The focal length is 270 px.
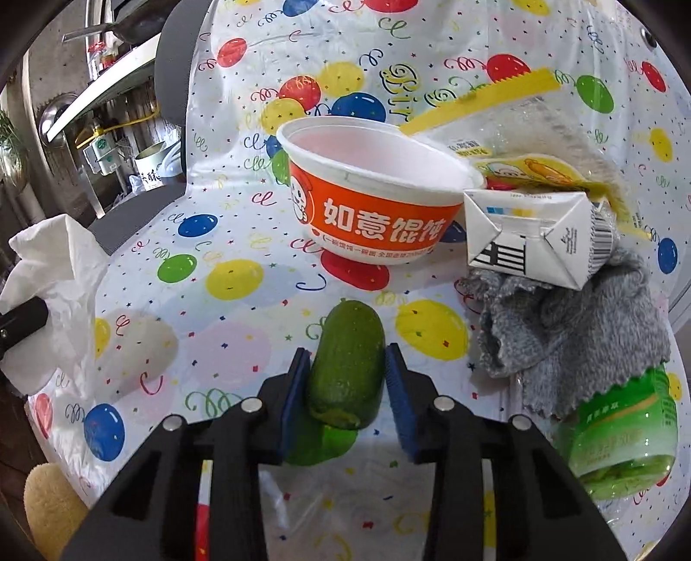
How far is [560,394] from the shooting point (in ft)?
0.344

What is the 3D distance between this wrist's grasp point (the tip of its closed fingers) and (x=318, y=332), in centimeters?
2.7

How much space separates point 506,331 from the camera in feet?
0.335

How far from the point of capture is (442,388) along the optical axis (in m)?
0.122

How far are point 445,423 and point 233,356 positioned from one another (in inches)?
4.44

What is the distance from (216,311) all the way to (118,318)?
0.321ft

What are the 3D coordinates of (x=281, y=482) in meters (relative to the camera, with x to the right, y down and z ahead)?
(-0.028, 0.083, 0.092)

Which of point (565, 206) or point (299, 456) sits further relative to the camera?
point (299, 456)

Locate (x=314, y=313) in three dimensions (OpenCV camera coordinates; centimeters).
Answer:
(-1.8, 1.3, 15.4)

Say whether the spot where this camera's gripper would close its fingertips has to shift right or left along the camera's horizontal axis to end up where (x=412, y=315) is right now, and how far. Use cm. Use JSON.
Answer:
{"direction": "right", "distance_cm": 3.9}

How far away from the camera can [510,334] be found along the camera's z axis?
10.2cm

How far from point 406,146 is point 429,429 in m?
0.222

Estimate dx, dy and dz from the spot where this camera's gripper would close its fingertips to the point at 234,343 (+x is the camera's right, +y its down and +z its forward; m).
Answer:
(-0.064, -0.007, 0.012)

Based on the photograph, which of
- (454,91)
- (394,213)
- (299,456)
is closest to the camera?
(299,456)

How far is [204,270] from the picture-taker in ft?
0.625

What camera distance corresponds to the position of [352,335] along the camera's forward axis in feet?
0.389

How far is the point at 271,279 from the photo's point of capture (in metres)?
0.177

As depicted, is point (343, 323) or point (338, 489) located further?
point (343, 323)

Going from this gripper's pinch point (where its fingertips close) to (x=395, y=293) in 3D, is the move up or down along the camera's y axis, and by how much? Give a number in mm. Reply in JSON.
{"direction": "up", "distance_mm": 35}

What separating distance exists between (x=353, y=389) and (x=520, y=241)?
0.311 feet

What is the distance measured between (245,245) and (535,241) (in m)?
0.204

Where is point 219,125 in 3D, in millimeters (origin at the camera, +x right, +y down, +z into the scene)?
(-151, -199, 249)

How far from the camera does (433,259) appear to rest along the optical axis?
0.189m

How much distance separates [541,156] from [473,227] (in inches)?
2.14

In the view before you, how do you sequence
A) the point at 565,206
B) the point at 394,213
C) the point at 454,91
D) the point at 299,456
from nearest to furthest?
the point at 565,206 < the point at 299,456 < the point at 394,213 < the point at 454,91

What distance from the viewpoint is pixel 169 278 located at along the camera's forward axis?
185 mm

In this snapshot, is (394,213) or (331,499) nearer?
(331,499)
